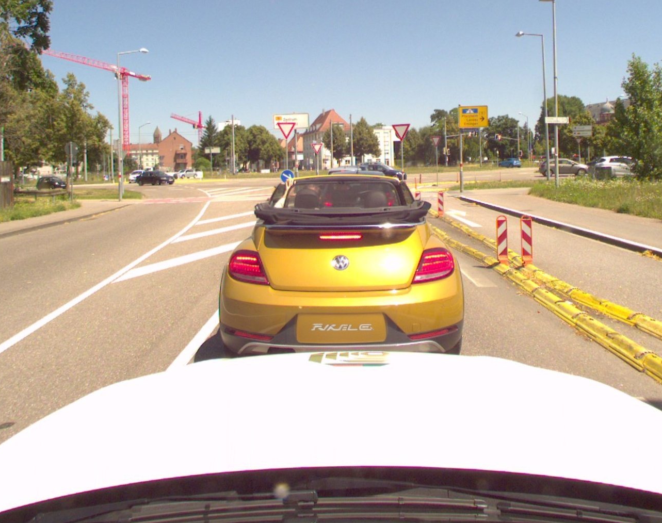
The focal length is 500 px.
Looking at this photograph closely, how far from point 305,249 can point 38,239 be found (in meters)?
11.7

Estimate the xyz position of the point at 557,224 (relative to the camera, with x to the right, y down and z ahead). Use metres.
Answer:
(5.34, -0.88, 11.72)

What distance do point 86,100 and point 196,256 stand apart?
34.2 metres

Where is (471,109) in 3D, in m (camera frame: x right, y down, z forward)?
(7.22, -7.67, 24.43)

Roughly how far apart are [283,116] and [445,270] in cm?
2267

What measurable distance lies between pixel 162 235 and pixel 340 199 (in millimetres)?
8548

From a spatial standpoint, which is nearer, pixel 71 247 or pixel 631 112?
pixel 71 247

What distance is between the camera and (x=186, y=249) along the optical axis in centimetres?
984

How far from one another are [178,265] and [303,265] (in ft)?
17.5

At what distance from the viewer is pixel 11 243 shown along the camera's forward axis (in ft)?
40.6

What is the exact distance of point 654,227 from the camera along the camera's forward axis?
1018 cm

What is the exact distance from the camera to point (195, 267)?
25.9 feet

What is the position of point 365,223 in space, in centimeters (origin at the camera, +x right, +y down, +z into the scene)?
(25, -29, 363)

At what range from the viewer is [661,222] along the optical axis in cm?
1081

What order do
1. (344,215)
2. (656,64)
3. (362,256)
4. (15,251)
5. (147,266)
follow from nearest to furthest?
(362,256) → (344,215) → (147,266) → (15,251) → (656,64)

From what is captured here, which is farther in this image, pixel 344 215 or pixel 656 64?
pixel 656 64

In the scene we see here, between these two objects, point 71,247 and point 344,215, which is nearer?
point 344,215

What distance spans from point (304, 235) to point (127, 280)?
4551mm

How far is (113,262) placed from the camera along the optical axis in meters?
8.99

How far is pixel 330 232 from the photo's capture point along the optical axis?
360cm

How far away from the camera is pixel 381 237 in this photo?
3597mm

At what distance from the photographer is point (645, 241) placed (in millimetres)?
8746

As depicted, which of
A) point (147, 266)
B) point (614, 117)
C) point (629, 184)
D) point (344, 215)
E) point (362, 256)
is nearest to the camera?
point (362, 256)
